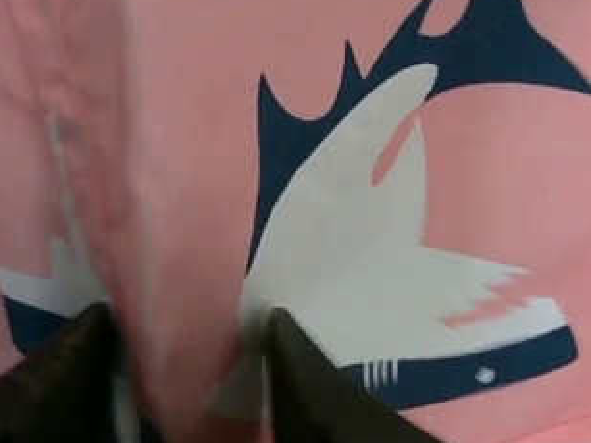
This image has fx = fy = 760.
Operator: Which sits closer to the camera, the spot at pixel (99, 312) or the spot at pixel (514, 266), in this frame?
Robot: The spot at pixel (99, 312)
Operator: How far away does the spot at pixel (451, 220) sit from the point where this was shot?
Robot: 17.3 centimetres
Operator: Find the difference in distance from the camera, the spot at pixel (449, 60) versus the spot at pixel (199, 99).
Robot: 2.5 centimetres
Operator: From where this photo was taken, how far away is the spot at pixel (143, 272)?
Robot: 14.0 centimetres
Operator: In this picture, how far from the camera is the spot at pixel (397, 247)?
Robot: 17.1 centimetres
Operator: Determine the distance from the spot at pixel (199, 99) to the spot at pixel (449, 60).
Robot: 5.7 centimetres
